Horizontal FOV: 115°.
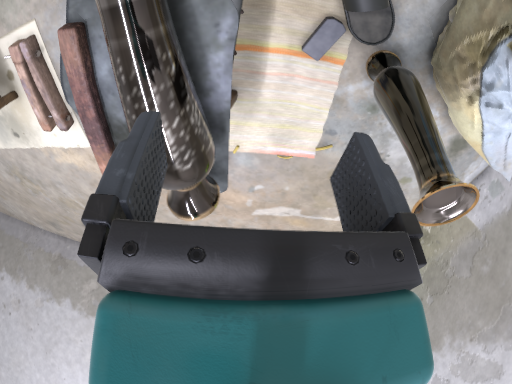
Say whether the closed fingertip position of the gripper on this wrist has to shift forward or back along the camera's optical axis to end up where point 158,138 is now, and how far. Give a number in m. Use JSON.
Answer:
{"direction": "back", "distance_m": 0.021}

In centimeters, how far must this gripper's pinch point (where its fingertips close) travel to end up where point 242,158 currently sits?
59.4

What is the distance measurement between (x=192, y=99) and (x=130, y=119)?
0.059 metres

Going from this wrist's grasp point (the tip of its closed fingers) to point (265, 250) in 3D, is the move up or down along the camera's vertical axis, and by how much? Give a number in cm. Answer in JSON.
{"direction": "down", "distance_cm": 3.8}

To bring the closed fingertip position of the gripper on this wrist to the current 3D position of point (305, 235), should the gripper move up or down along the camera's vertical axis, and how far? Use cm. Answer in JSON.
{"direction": "down", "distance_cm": 3.5}

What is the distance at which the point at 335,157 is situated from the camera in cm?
66.9

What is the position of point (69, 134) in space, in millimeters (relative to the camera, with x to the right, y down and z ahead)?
(-632, -195, 688)

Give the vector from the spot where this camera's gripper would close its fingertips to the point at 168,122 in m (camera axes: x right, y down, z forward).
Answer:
(-0.076, -0.037, 0.076)

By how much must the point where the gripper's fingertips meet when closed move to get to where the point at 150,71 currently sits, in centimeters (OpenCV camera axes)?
(-8.0, -6.9, 3.8)

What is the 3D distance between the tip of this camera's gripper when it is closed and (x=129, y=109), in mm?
134

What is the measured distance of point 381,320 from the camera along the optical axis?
2.21 inches

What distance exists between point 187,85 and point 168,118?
0.110ft

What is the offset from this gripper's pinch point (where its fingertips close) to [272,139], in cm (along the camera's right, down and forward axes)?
(4.2, -11.1, 51.1)

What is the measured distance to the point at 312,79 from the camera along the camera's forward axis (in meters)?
0.484

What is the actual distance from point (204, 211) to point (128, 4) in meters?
0.260

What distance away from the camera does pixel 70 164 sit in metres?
0.833

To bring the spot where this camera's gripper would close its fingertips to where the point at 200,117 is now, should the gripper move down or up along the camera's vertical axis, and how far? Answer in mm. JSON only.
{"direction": "up", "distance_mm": 49}

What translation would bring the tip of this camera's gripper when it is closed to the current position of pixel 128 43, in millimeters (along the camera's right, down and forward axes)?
(-92, -84, 16)

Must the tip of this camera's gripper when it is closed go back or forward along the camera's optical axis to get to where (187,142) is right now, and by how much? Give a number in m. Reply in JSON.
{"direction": "forward", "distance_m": 0.101}

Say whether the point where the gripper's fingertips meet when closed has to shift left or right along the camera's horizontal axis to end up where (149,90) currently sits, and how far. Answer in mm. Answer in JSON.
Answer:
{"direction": "left", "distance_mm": 84}
